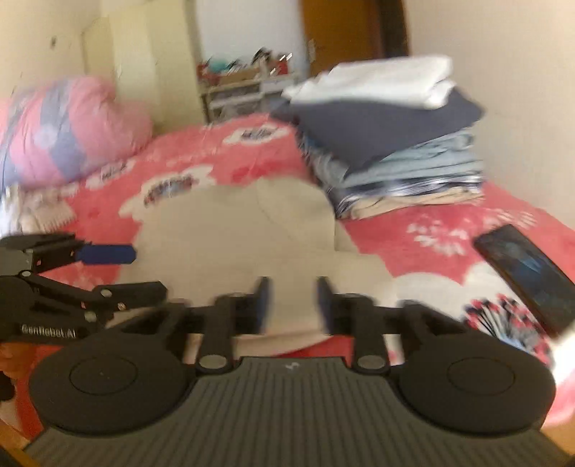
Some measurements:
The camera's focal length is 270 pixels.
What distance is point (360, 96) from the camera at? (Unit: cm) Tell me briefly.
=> The distance from the camera to point (360, 96) is 31.4 cm.
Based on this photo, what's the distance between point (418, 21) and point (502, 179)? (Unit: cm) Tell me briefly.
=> Going straight from point (418, 21) to point (502, 179) covers 121.3 cm.
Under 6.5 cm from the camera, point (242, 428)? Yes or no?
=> Yes
